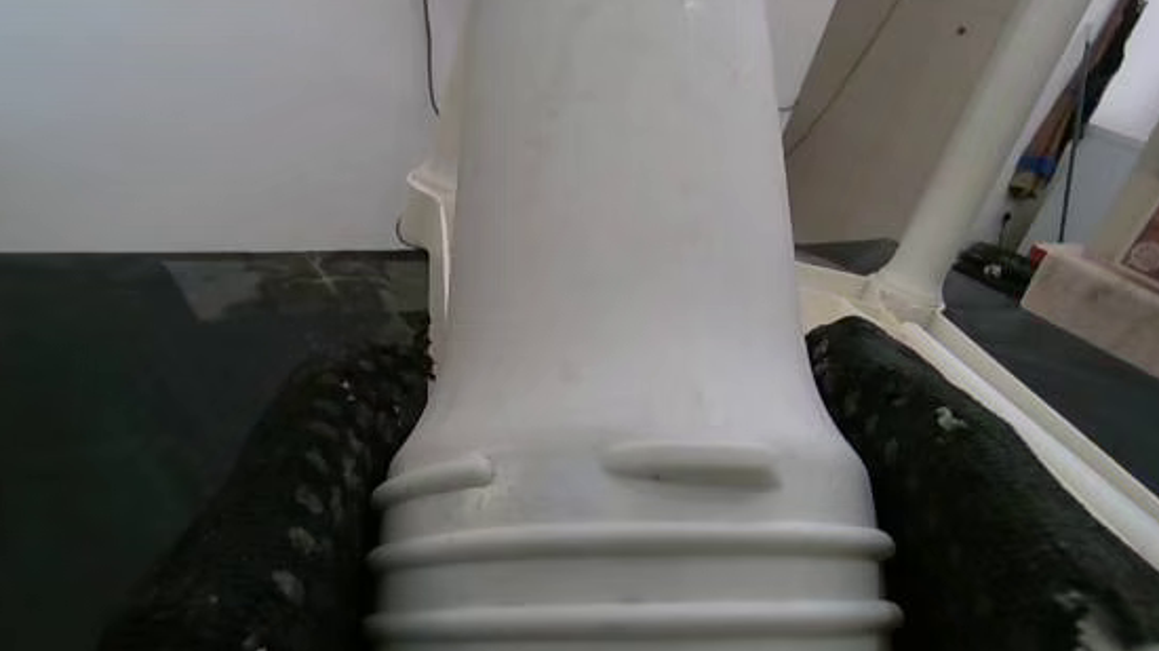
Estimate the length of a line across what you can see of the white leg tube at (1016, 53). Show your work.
True size: about 3.3 cm
Endpoints: (999, 45), (1050, 70)
Size in the image = sqrt((1050 - 999)^2 + (70 - 45)^2) = 57 px
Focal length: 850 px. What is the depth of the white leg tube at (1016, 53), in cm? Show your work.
Distance = focal length * true size / size in the image = 850 * 3.3 / 57 = 49.2 cm
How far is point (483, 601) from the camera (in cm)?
6.2
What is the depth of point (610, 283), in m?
0.07
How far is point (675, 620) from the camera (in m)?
0.06
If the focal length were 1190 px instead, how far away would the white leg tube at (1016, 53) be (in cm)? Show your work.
Distance = focal length * true size / size in the image = 1190 * 3.3 / 57 = 68.9 cm
